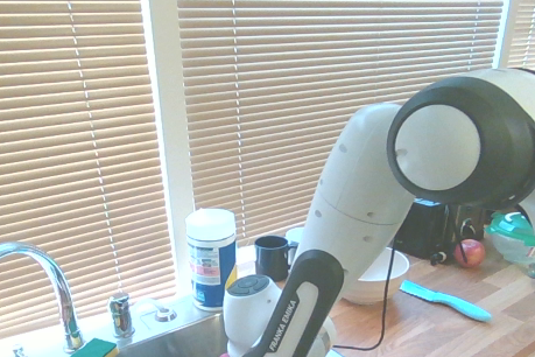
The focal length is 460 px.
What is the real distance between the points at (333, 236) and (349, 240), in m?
0.018
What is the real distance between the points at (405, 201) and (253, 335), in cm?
31.8
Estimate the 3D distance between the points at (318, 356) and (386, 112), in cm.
34.3
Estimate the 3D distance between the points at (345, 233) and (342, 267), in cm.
3.9
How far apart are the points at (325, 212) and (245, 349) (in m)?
0.291
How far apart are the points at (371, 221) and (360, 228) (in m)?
0.014
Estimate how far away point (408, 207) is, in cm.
52.2
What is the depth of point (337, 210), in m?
0.528
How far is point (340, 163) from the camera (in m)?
0.512
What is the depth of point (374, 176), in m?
0.490
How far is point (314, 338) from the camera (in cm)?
56.9
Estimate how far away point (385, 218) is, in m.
0.515
